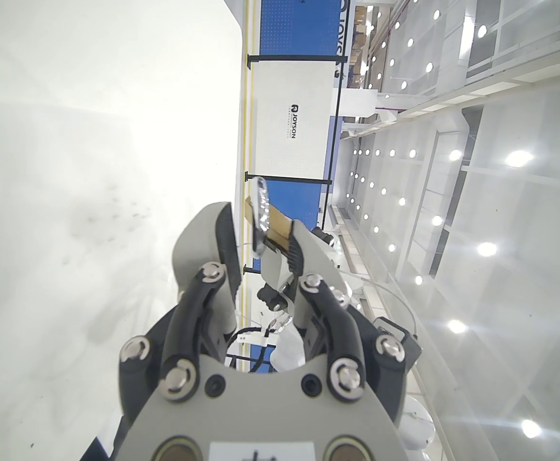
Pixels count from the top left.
Would you say point (x=143, y=314) sits under 70 centimetres away from the camera? Yes or no? Yes.
Which of point (x=452, y=135) or point (x=366, y=73) is the shorter distance from the camera? Point (x=452, y=135).
Any idea how far point (x=366, y=73) is from point (x=61, y=441)? Round it. Spell it out. One thousand three hundred sixty-five centimetres.
Which one is closer to the lens, point (x=310, y=211) or point (x=463, y=409), in this image? Point (x=310, y=211).
